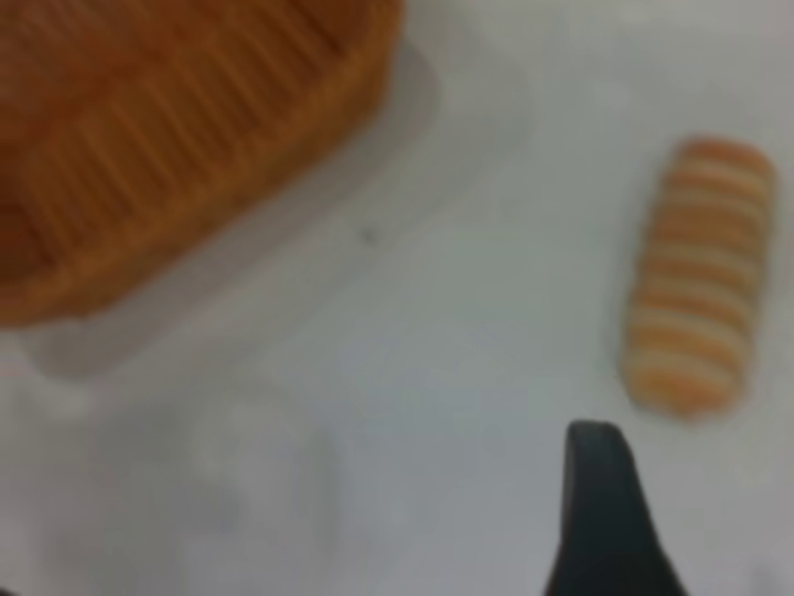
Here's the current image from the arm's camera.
Q1. How wide does the bread at (x=699, y=298) measure (centimetres)?
A1. 5.9

Q2. checking depth order, the bread at (x=699, y=298) or the basket at (x=180, y=116) nearer the camera?
A2. bread

Q3. How long does the bread at (x=699, y=298) measure from end to end (centimetres)?
A3. 14.1

